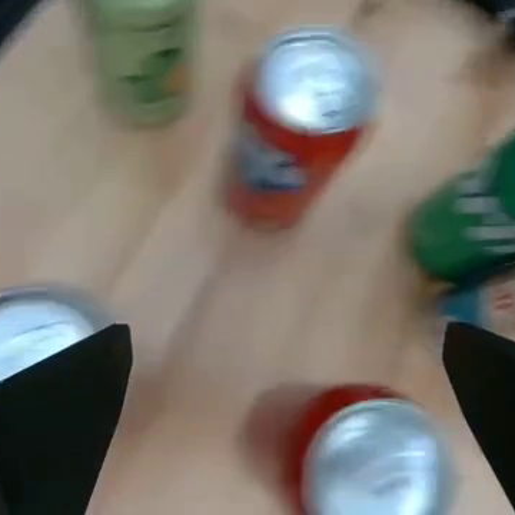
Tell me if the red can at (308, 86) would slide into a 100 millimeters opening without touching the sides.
Yes
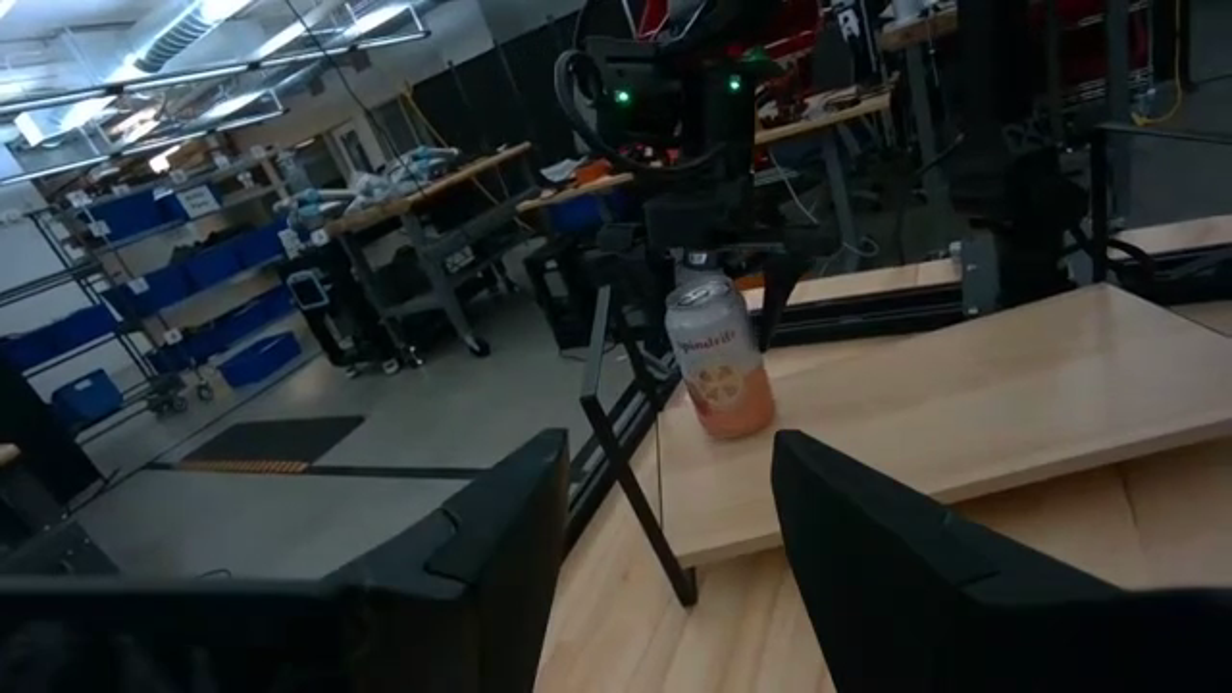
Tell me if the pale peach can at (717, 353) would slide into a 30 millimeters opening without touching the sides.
No
